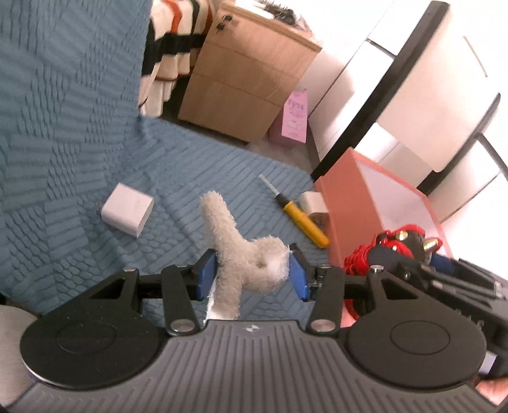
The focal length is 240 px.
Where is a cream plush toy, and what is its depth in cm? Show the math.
Pixel: (244, 254)
Opposite edges: (217, 255), (289, 252)
Size in the image = sqrt((289 - 217)**2 + (255 - 252)**2) = 72 px
True size ~ 4.4 cm
Depth = focal length * true size / size in the image = 240 * 4.4 / 72 = 14.7 cm
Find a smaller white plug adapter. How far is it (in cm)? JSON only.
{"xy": [313, 203], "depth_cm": 39.6}
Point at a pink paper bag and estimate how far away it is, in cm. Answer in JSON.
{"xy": [295, 118], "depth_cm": 120.6}
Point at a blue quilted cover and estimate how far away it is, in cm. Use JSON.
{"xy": [79, 159], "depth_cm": 22.9}
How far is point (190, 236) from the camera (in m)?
0.30
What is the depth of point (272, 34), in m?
0.70
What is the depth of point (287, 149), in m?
1.27
